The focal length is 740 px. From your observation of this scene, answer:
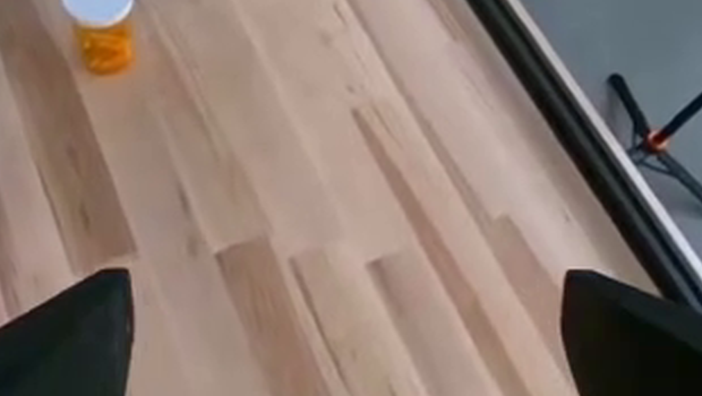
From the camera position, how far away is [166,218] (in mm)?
483

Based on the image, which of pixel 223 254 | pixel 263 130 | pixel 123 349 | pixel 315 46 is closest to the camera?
pixel 123 349

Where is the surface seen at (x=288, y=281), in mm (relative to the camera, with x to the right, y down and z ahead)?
(-42, 54, 481)

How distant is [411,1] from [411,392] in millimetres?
312

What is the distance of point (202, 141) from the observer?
512 millimetres

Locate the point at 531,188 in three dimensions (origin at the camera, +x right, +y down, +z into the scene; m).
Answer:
(0.128, -0.007, 0.544)

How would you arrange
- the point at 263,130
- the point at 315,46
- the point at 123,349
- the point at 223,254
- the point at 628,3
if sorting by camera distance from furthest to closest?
the point at 628,3 → the point at 315,46 → the point at 263,130 → the point at 223,254 → the point at 123,349

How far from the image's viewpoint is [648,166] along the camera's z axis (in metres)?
1.60

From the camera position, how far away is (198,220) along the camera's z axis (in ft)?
1.59

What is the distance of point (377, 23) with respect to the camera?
584 millimetres

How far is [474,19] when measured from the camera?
1.983 ft

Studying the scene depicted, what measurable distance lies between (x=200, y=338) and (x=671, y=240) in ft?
1.08

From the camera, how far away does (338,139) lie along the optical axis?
20.98 inches

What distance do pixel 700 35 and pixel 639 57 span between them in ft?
0.64

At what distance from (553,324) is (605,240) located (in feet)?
0.26

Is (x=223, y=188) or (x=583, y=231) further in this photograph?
(x=583, y=231)

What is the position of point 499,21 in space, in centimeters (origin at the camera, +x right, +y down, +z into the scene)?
(11.6, -14.1, 59.4)

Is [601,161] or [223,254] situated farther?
[601,161]

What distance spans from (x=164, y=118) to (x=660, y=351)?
18.28 inches

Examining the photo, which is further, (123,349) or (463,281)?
(463,281)

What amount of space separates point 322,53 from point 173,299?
222mm

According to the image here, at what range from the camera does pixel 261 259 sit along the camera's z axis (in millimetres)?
483

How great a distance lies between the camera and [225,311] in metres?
0.47
